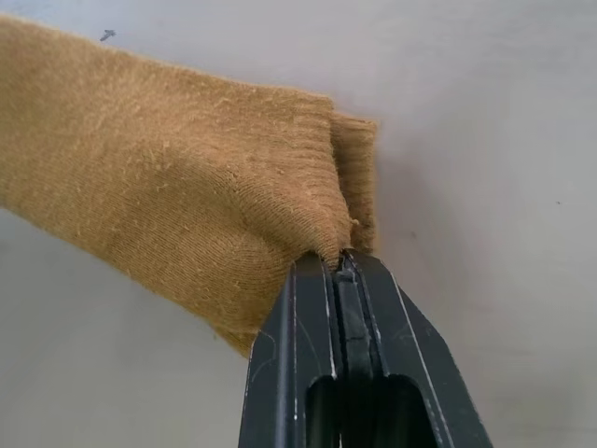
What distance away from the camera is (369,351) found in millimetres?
61

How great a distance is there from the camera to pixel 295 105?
11.6 cm

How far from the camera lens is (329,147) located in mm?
108

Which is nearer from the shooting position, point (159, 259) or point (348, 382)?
point (348, 382)

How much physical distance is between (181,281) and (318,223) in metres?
0.044

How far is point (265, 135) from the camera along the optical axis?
0.366 ft

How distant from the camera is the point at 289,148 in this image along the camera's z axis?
0.107 m

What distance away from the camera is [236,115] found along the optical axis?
11.8 cm

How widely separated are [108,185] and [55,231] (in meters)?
0.025

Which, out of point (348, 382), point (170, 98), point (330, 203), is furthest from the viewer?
point (170, 98)

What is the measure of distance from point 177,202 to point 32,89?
88mm

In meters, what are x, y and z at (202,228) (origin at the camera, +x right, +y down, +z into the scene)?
(-0.026, 0.001, 0.104)

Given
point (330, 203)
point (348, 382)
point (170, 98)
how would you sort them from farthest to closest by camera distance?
point (170, 98)
point (330, 203)
point (348, 382)

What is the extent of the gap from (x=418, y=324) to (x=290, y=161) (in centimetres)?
5.8

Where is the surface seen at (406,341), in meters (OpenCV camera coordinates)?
(0.019, 0.020, 0.061)

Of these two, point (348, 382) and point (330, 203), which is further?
point (330, 203)

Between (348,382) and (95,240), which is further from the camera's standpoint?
(95,240)

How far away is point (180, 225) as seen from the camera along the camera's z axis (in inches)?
4.21

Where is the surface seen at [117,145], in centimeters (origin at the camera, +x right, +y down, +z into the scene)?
(-5.8, -2.6, 11.9)

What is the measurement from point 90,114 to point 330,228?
9.9cm

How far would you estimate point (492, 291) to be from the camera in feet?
0.390

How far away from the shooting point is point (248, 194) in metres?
0.097
